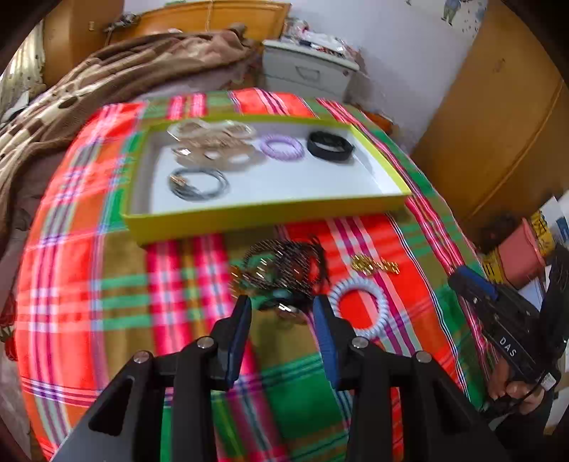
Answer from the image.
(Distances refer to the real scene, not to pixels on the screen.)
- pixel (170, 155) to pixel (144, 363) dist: 22.0 cm
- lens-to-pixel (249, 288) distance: 15.4 cm
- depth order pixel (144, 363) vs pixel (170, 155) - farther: pixel (170, 155)
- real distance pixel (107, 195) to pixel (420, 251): 34.2 cm
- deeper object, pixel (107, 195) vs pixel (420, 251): pixel (420, 251)
